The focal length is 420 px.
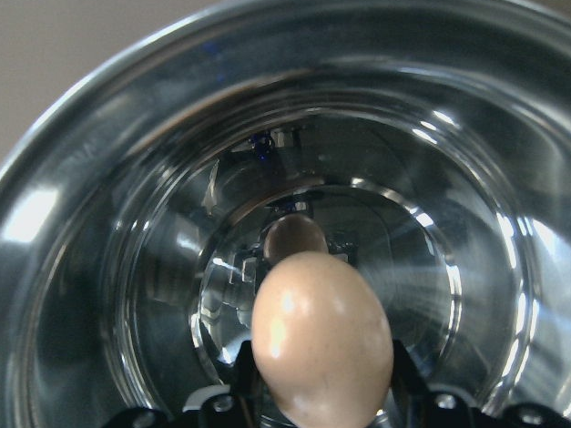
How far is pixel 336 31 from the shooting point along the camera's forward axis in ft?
0.373

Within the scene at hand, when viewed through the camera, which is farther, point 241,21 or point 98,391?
point 98,391

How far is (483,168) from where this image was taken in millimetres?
169

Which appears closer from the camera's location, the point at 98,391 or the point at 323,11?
the point at 323,11

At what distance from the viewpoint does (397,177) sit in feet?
0.607

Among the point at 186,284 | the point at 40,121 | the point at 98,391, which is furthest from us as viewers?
the point at 186,284

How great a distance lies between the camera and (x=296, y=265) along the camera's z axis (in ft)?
0.443

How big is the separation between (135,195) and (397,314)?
133 mm

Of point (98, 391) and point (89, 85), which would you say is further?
point (98, 391)

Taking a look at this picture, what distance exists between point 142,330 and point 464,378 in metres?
0.144

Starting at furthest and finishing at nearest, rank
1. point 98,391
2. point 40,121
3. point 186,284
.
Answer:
point 186,284 > point 98,391 > point 40,121

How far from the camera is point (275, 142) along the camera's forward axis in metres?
0.168

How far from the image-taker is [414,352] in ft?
0.658

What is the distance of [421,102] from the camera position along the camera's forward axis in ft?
0.507

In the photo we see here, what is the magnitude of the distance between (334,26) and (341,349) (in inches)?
3.56

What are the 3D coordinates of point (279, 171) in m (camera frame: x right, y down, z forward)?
(-0.003, -0.018, 0.180)

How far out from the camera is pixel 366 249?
198 mm

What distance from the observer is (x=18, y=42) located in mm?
218

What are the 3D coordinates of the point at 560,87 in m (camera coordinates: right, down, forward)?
(0.087, -0.040, 0.132)

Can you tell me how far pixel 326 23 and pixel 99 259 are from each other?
10.7 cm

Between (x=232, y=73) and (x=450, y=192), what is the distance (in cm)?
11.1

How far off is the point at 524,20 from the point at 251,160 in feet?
0.333

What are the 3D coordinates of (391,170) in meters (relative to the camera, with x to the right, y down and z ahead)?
(0.046, -0.019, 0.184)
